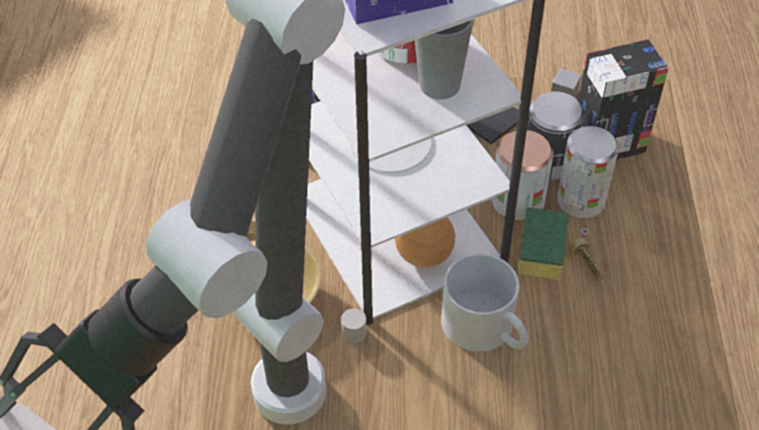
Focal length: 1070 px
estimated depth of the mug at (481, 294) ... 1.39 m
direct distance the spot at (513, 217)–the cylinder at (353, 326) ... 0.24 m
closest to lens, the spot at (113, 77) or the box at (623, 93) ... The box at (623, 93)
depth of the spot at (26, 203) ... 2.45 m
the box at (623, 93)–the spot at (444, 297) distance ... 0.38 m
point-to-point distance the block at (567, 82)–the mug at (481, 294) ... 0.39 m
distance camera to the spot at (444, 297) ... 1.32 m
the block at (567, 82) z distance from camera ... 1.60 m
